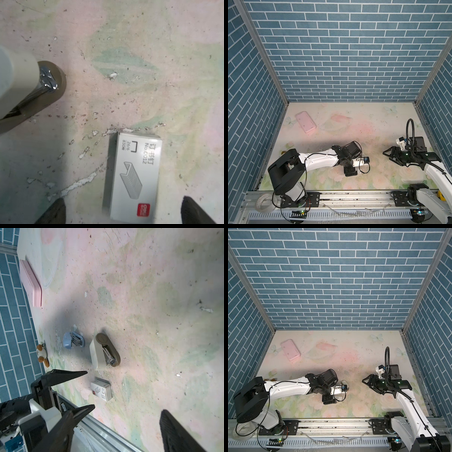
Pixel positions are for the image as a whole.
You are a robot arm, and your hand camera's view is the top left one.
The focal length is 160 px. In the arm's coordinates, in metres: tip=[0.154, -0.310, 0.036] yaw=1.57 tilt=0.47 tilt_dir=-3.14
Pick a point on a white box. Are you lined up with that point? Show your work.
White box: at (132, 179)
Where the gripper would land: (121, 193)
Error right in the picture ~ 0.008 m
Error up in the picture ~ 0.009 m
Picture right, in the arm's axes = (cos(yaw), sin(yaw)) = (cos(1.57), sin(1.57)) = (0.001, 1.000)
Picture up, in the arm's axes = (-sin(yaw), cos(yaw)) = (-1.000, 0.001)
Move = error right * picture right + error up * picture up = 0.008 * (0.001, 1.000) + 0.009 * (-1.000, 0.001) = (-0.009, 0.008) m
Target = tip + move = (0.154, -0.310) + (-0.009, 0.008) = (0.145, -0.302) m
Length of the move = sqrt((-0.009)**2 + 0.008**2) = 0.012 m
Lined up (within 0.02 m)? 0.012 < 0.02, so yes
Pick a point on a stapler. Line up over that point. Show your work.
Stapler: at (1, 91)
Where the gripper would land: (121, 193)
Error right in the picture ~ -0.060 m
Error up in the picture ~ 0.061 m
Picture right, in the arm's axes = (cos(yaw), sin(yaw)) = (cos(1.57), sin(1.57)) = (0.001, 1.000)
Picture up, in the arm's axes = (-sin(yaw), cos(yaw)) = (-1.000, 0.001)
Move = error right * picture right + error up * picture up = -0.060 * (0.001, 1.000) + 0.061 * (-1.000, 0.001) = (-0.061, -0.060) m
Target = tip + move = (0.154, -0.310) + (-0.061, -0.060) = (0.093, -0.370) m
Length of the move = sqrt((-0.061)**2 + (-0.060)**2) = 0.086 m
Lined up to begin with (within 0.02 m)? 0.086 >= 0.02, so no
